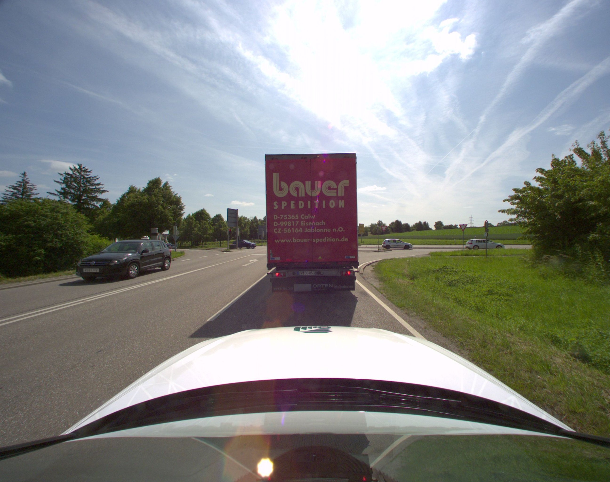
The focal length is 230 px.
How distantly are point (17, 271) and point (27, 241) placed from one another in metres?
1.79

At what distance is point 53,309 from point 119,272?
4.47 m

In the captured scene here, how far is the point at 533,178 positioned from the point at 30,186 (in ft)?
249

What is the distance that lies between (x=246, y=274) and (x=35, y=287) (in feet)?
23.1

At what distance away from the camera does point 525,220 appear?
1078cm

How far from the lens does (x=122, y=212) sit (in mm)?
28890

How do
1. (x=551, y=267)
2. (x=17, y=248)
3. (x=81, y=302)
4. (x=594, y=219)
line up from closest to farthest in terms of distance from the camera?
(x=81, y=302) < (x=551, y=267) < (x=594, y=219) < (x=17, y=248)

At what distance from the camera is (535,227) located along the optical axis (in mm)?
10301

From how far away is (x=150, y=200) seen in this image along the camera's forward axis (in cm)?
2819

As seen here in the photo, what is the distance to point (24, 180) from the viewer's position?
4542cm

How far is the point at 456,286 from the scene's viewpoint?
848 centimetres

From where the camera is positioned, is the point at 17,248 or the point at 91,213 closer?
the point at 17,248

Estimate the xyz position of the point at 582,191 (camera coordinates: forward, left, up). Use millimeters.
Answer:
(6946, -8327, 1457)

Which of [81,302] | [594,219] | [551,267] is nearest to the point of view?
[81,302]

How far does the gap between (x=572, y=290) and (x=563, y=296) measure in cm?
98

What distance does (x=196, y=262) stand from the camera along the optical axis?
1641 centimetres

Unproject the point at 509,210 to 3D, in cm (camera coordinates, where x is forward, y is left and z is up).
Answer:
(1212, -1065, 151)

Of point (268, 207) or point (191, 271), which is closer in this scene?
point (268, 207)

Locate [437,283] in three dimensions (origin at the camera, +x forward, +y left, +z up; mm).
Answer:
(8117, -4570, -1549)

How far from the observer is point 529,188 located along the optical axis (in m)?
9.91

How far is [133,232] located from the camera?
29.3 metres

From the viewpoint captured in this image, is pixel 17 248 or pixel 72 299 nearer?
pixel 72 299

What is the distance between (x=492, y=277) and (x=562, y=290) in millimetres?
1897
